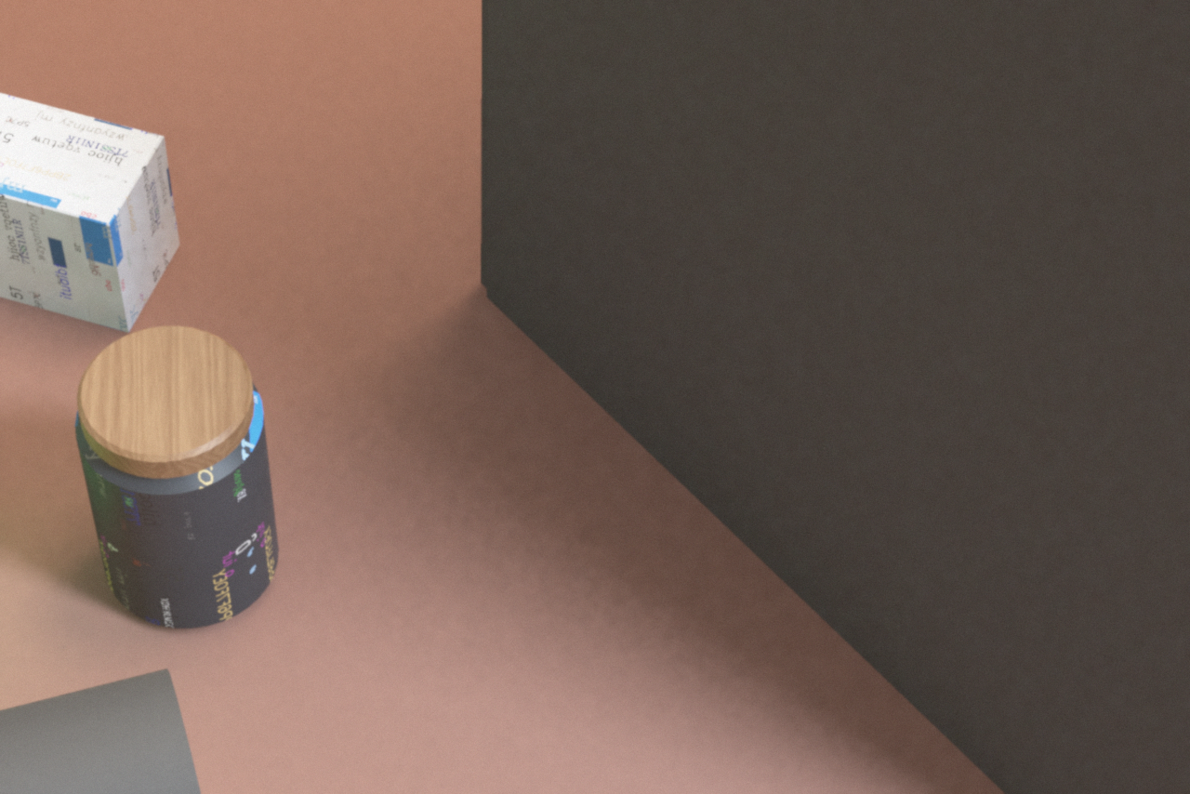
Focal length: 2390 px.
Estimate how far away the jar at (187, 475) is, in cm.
98.0
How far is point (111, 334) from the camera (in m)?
1.15
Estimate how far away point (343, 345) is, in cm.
115.3
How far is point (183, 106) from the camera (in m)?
1.25
